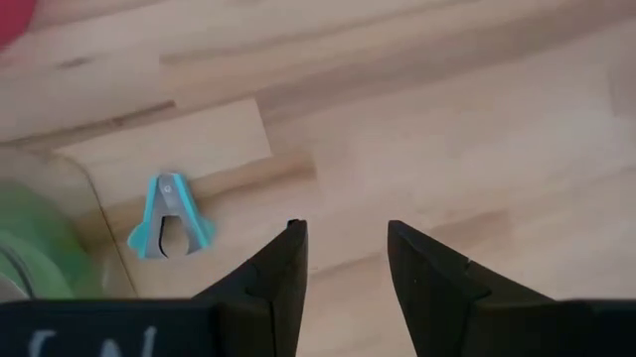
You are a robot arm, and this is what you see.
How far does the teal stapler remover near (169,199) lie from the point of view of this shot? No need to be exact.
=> Roughly 21 centimetres from the viewpoint.
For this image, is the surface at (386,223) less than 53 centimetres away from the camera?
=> yep
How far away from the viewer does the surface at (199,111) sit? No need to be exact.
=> Close to 21 centimetres.
